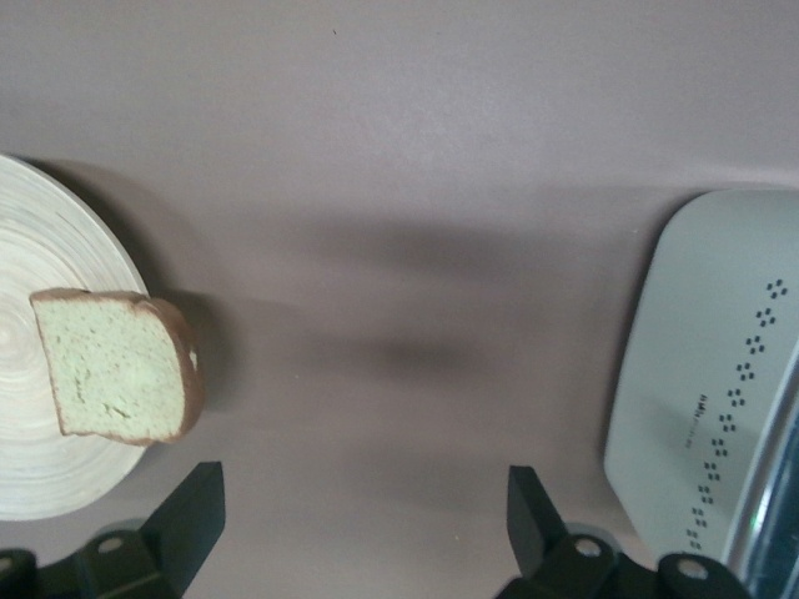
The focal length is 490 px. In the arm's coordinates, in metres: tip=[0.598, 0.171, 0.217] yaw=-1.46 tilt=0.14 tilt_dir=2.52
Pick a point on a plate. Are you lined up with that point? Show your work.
Plate: pixel (56, 243)
Going straight down, the gripper lands at: (412, 316)
Offset right in the image ≈ -0.270 m
Offset up in the image ≈ 0.060 m
Image right, in the arm's axes = (cos(yaw), sin(yaw)) = (cos(-1.46), sin(-1.46)) = (0.111, -0.994)
Image up, in the arm's axes = (-sin(yaw), cos(yaw)) = (0.994, 0.111)
Move = offset right × image right + offset up × image up = -0.270 × (0.111, -0.994) + 0.060 × (0.994, 0.111) = (0.030, 0.275) m
Goal = tip + move = (0.598, 0.171) + (0.030, 0.275) = (0.628, 0.446) m
Distance to move = √(0.030² + 0.275²) = 0.277 m
Lined up (within 0.02 m)? 0.277 ≥ 0.02, so no
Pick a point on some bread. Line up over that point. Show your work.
Bread: pixel (120, 352)
Going straight down, the gripper lands at: (412, 316)
Offset right in the image ≈ -0.204 m
Offset up in the image ≈ -0.014 m
Image right, in the arm's axes = (cos(yaw), sin(yaw)) = (cos(-1.46), sin(-1.46)) = (0.111, -0.994)
Image up, in the arm's axes = (-sin(yaw), cos(yaw)) = (0.994, 0.111)
Move = offset right × image right + offset up × image up = -0.204 × (0.111, -0.994) + (-0.014) × (0.994, 0.111) = (-0.037, 0.201) m
Goal = tip + move = (0.598, 0.171) + (-0.037, 0.201) = (0.561, 0.372) m
Distance to move = √((-0.037)² + 0.201²) = 0.204 m
Lined up before the move (within 0.02 m)? 0.204 ≥ 0.02, so no
